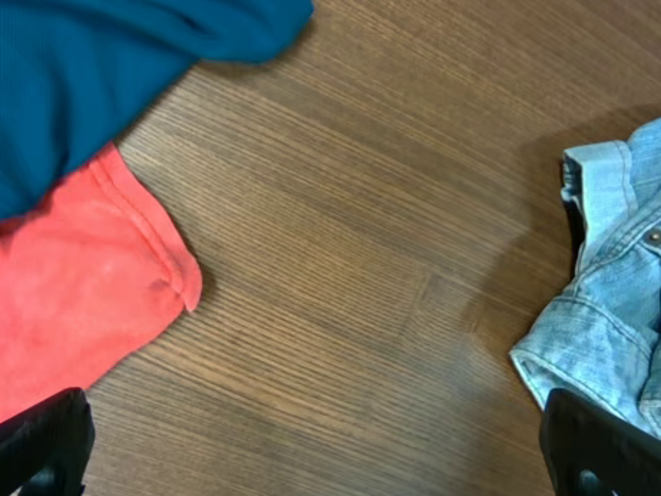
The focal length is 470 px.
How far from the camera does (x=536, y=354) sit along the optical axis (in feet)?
0.757

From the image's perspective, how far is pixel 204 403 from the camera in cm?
21.6

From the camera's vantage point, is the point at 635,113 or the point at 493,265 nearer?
the point at 493,265

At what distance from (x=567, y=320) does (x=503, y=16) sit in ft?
0.560

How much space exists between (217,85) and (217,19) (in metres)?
0.030

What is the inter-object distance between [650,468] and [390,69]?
0.716 ft

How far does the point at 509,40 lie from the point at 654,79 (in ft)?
0.339

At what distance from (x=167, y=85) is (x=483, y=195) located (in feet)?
0.563

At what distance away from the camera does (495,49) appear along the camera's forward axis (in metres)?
0.261

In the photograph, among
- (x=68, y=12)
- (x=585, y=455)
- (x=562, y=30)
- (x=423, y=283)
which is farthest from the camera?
(x=562, y=30)

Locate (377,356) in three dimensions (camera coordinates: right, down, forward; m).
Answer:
(0.024, 0.055, 0.239)

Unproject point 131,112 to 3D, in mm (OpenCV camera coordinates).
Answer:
(-89, -60, 204)

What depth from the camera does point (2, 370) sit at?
0.627ft

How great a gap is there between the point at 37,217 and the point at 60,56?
67 millimetres

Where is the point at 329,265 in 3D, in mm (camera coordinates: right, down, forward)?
(-1, 9, 233)

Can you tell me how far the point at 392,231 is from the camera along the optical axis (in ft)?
0.795

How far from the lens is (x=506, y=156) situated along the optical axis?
0.857 ft

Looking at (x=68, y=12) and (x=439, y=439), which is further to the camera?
(x=439, y=439)

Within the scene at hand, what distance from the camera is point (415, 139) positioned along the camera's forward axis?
0.247 meters

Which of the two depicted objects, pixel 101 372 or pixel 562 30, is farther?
pixel 562 30

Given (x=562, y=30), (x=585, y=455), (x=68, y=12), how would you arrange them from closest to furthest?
(x=585, y=455), (x=68, y=12), (x=562, y=30)

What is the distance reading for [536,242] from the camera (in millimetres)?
265

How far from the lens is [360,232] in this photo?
238mm
